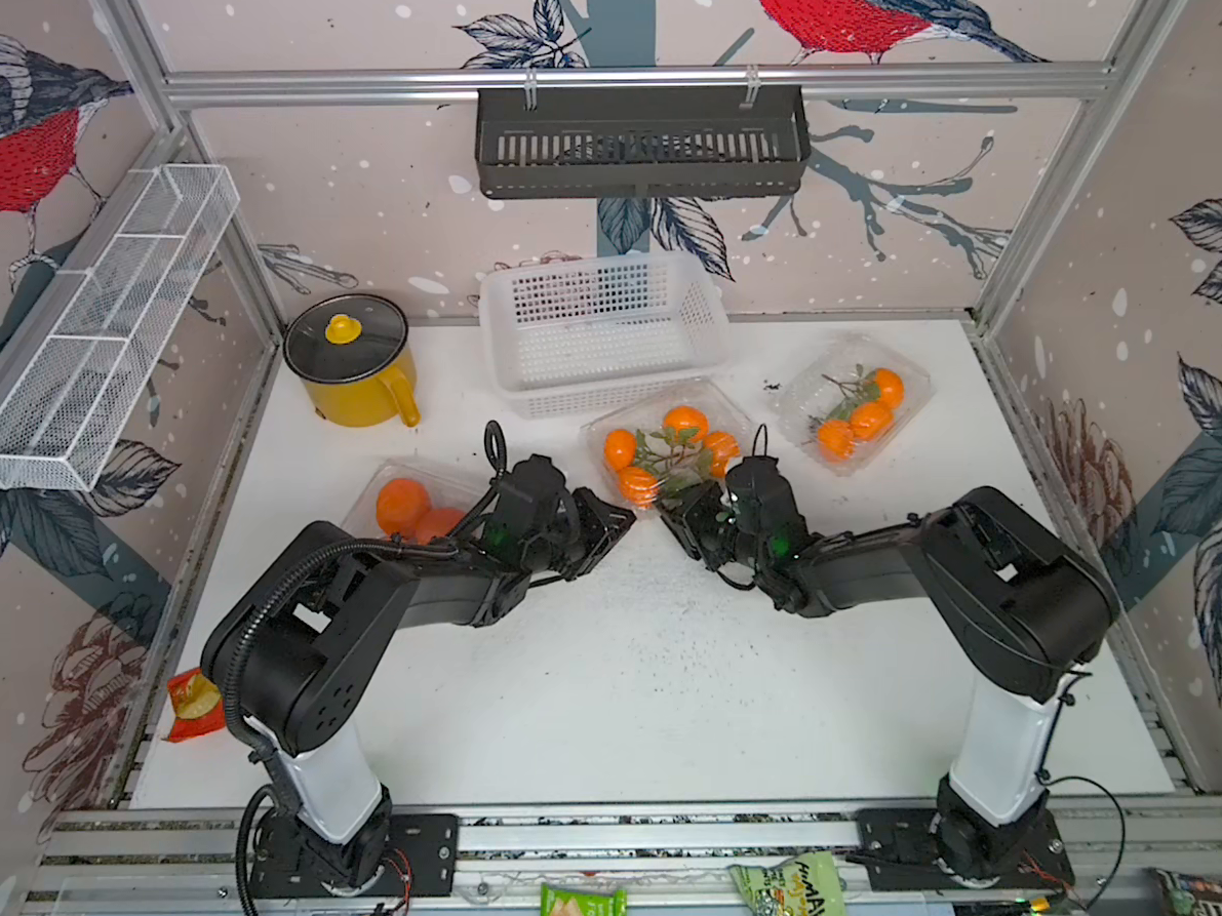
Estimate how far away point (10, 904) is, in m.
0.713
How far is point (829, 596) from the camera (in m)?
0.704
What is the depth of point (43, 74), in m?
0.782
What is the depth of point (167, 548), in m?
0.982
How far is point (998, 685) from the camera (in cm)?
52.5
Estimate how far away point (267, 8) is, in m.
0.901
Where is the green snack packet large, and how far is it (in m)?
(801, 910), 0.706 m
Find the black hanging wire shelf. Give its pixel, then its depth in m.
(529, 147), 0.956 m
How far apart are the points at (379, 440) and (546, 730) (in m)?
0.479
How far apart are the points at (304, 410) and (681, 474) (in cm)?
56.3
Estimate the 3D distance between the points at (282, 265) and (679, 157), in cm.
64.7
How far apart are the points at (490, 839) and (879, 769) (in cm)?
41.7
